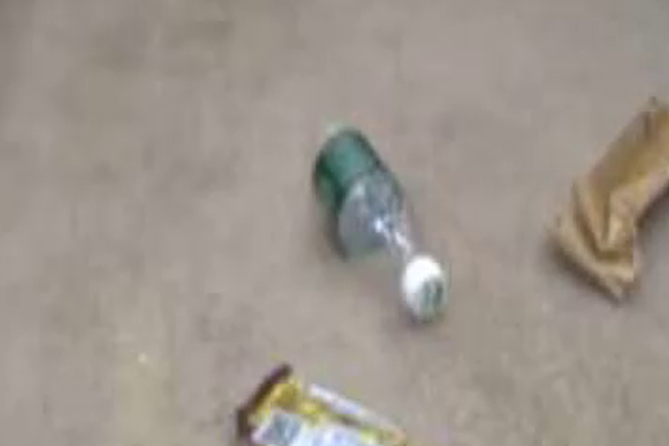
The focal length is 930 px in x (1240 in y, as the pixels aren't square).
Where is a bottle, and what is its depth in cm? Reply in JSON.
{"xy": [356, 186], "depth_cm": 74.6}
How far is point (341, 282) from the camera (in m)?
0.750
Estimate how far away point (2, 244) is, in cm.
83.3
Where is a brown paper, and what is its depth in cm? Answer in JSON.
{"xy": [651, 157], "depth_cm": 76.5}
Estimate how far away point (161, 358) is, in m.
0.703
